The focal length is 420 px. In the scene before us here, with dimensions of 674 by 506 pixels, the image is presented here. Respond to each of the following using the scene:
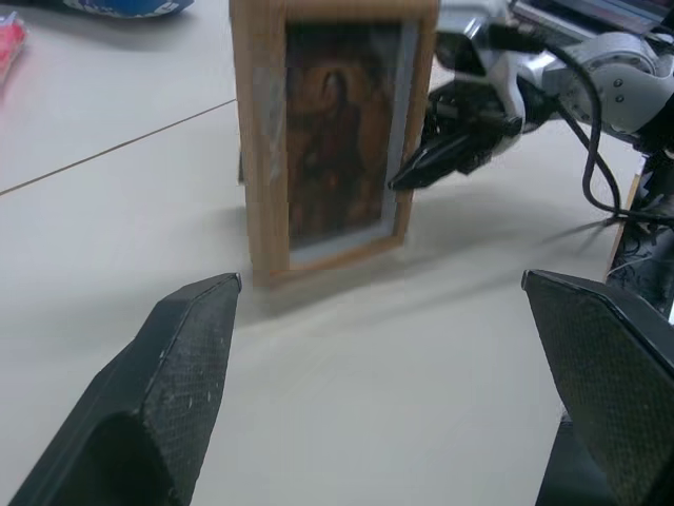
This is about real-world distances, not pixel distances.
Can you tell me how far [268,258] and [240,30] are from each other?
0.126 m

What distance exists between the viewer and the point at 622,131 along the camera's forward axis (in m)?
0.322

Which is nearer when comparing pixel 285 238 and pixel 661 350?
pixel 661 350

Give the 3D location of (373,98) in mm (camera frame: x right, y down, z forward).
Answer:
(21, -91, 242)

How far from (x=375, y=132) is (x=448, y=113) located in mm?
65

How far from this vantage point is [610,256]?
0.372 m

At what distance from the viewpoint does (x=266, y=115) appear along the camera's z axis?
217 millimetres

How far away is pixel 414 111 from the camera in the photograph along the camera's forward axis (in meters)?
0.258

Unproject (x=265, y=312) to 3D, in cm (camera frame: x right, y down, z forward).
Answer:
(-4.6, 3.7, 26.9)

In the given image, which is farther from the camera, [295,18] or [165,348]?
[295,18]

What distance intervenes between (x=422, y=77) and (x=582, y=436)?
22.1 cm

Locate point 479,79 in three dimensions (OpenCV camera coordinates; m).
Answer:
(0.092, -0.113, 0.267)

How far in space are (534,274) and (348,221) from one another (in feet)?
0.623

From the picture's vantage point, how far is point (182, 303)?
2.95 inches

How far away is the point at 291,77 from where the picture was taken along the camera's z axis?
0.687ft

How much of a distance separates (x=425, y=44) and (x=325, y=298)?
16.9cm

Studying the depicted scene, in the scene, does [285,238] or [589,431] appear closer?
[589,431]

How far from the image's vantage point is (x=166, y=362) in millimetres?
62

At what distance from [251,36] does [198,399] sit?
0.173 meters

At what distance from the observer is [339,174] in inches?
10.25

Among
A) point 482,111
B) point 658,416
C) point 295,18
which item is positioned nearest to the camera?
point 658,416

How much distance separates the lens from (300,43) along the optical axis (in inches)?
7.93

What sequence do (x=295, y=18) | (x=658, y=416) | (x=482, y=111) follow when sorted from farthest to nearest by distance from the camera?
(x=482, y=111) → (x=295, y=18) → (x=658, y=416)
